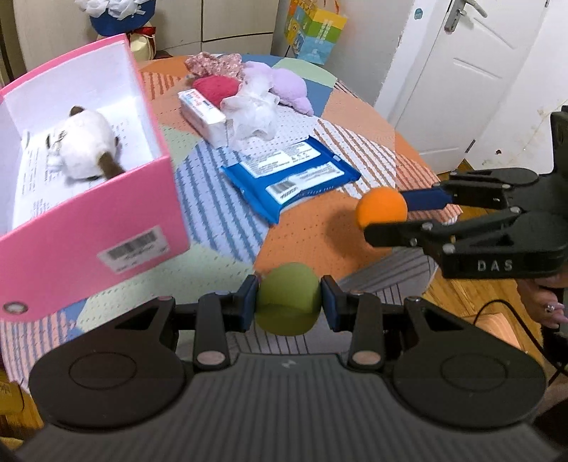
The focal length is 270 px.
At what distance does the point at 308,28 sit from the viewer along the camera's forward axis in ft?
2.098

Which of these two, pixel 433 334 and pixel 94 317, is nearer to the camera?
pixel 433 334

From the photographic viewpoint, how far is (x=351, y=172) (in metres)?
0.280

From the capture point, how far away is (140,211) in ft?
0.463

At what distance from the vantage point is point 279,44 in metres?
1.050

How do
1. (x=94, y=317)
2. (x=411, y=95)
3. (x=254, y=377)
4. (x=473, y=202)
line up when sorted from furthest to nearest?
(x=411, y=95), (x=473, y=202), (x=94, y=317), (x=254, y=377)

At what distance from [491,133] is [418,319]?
1.597 meters

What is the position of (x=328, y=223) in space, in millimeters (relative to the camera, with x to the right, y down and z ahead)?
(40, 4, 255)

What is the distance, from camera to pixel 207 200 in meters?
0.245

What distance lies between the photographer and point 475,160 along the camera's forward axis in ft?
4.144

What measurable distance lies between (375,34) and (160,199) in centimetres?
75.5

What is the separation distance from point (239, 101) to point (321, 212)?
0.519 ft

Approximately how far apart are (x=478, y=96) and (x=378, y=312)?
1.263 metres

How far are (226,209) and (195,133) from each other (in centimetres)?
12.2

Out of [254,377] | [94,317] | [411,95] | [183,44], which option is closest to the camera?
[254,377]

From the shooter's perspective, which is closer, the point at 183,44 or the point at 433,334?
the point at 433,334

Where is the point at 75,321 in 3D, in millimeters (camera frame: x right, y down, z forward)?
(-175, 84, 154)

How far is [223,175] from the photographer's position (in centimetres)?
26.7

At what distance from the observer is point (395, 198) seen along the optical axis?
190 mm

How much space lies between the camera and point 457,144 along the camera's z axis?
1.146m

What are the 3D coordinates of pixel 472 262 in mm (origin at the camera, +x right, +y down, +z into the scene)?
(94, 22, 109)

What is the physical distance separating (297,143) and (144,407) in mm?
286

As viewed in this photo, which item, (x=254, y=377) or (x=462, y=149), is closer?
(x=254, y=377)
